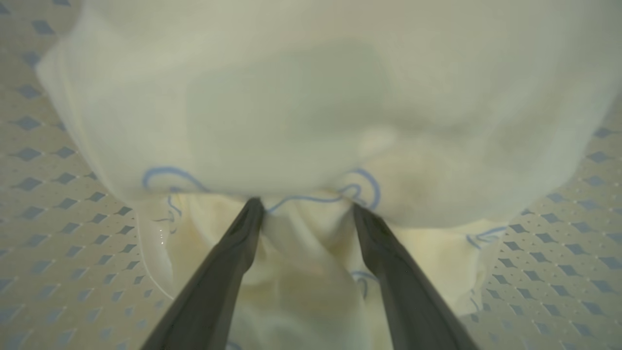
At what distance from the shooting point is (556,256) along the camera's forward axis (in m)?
0.113

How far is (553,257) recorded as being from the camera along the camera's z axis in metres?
0.114

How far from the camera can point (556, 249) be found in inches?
4.48

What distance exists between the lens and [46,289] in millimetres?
96

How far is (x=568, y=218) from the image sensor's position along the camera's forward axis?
110 millimetres

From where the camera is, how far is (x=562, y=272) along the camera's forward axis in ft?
0.361

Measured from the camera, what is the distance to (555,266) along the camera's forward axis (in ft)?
0.371
